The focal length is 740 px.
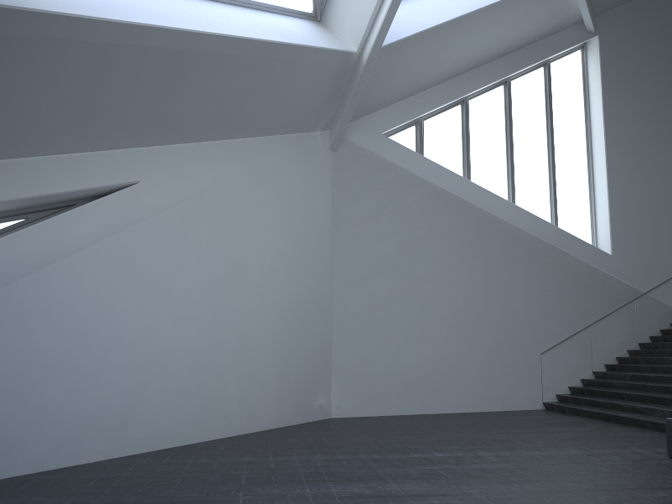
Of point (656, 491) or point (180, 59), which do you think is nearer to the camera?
point (656, 491)

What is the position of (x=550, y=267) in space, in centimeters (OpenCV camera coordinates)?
(517, 36, 1773)

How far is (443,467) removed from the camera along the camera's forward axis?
8.57m

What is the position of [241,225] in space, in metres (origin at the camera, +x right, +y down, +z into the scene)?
(-1.58, -0.45, 12.49)

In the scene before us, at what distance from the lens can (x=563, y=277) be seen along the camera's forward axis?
17.8m

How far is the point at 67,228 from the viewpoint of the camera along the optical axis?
29.8 feet

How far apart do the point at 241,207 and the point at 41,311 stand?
4.54m

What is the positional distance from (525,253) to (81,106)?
1152 centimetres

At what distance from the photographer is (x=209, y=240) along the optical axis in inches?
458

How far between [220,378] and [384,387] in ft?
16.2

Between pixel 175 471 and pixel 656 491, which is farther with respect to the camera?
pixel 175 471

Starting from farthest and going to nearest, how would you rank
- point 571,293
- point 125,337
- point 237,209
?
1. point 571,293
2. point 237,209
3. point 125,337

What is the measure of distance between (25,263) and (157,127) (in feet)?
9.90

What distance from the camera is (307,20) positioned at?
13841mm

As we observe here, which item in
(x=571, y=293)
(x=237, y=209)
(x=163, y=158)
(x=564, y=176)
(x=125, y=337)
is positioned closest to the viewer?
(x=125, y=337)

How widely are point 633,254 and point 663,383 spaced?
16.0 feet

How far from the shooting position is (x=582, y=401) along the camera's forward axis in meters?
15.9

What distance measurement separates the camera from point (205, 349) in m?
11.4

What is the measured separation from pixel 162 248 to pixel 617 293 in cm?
1233

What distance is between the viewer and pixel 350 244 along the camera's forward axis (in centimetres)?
1579

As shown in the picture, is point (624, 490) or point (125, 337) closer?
point (624, 490)

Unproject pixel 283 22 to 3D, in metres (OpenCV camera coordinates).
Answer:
(-0.90, -3.95, 12.68)

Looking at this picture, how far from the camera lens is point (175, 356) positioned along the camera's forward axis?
10.7 metres
